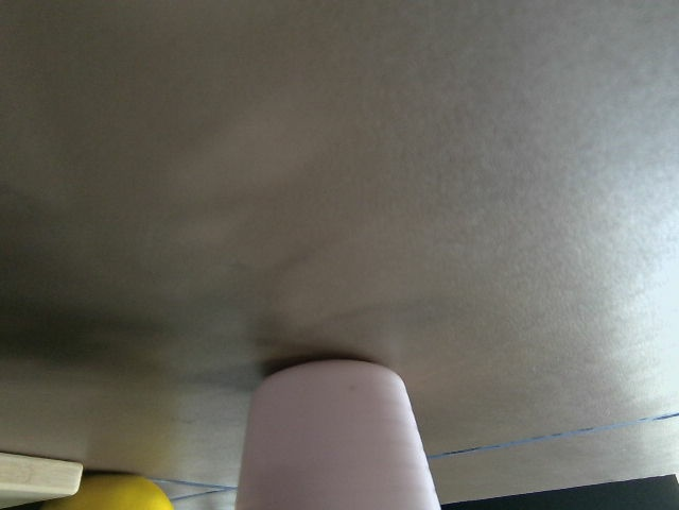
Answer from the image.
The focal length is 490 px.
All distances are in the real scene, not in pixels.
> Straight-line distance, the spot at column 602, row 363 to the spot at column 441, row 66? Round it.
~17cm
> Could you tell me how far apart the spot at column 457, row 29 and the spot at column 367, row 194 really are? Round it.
Roughly 4cm.
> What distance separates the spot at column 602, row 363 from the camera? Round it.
Maybe 20cm.
